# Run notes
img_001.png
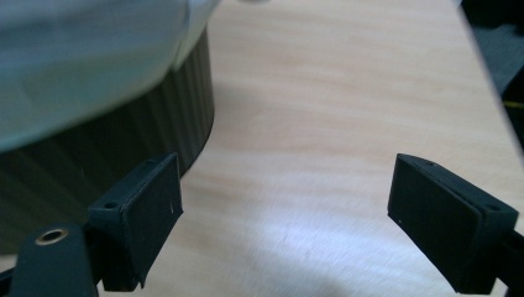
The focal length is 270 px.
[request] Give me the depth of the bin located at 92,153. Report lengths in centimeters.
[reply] 10.7
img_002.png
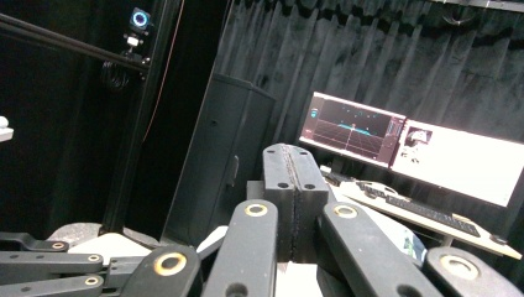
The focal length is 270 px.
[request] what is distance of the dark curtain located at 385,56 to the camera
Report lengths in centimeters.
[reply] 189.5
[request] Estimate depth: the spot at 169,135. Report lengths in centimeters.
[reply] 146.3
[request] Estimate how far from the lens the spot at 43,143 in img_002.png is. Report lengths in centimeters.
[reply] 119.0
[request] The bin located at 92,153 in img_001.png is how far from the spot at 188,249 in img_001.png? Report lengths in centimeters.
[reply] 6.4
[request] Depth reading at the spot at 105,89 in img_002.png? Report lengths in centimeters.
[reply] 133.3
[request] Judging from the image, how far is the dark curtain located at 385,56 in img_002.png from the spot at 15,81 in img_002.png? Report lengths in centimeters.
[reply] 205.6
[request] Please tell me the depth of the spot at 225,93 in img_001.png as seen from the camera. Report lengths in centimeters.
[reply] 21.7
